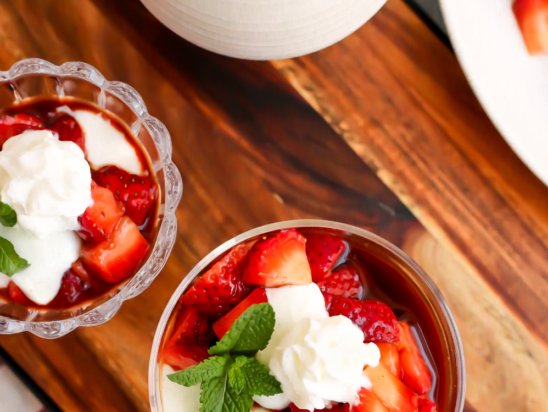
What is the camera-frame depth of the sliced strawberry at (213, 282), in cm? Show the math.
Opposite edges: (185, 305), (251, 243)
True size across the view ~ 2.9 cm
Size in the image = sqrt((251 - 185)**2 + (305 - 243)**2) = 91 px
Focal length ~ 1910 px
Distance = focal length * true size / size in the image = 1910 * 2.9 / 91 = 60.9 cm
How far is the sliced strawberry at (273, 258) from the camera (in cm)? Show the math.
Opposite edges: (242, 275), (311, 275)
True size across the view ~ 2.2 cm
Size in the image = 311 - 242 = 69 px
Distance = focal length * true size / size in the image = 1910 * 2.2 / 69 = 60.9 cm
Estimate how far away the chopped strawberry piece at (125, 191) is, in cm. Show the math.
Opposite edges: (93, 170), (144, 223)
True size across the view ~ 2.4 cm
Size in the image = sqrt((144 - 93)**2 + (223 - 170)**2) = 74 px
Distance = focal length * true size / size in the image = 1910 * 2.4 / 74 = 61.9 cm
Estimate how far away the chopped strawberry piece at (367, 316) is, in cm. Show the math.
Opposite edges: (329, 315), (398, 323)
True size across the view ~ 2.2 cm
Size in the image = sqrt((398 - 329)**2 + (323 - 315)**2) = 69 px
Distance = focal length * true size / size in the image = 1910 * 2.2 / 69 = 60.9 cm
